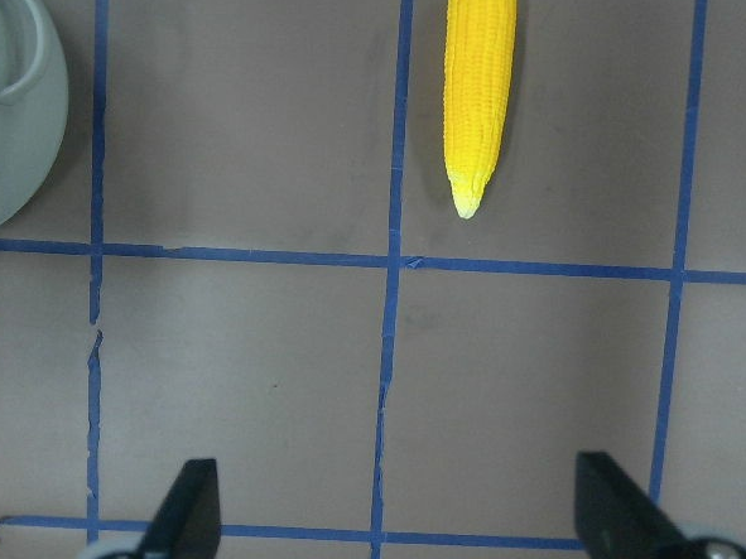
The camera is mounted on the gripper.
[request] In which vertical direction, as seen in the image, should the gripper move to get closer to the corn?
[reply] up
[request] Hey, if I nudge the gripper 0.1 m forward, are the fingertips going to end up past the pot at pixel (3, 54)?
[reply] no
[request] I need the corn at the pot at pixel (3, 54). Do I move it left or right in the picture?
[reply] left
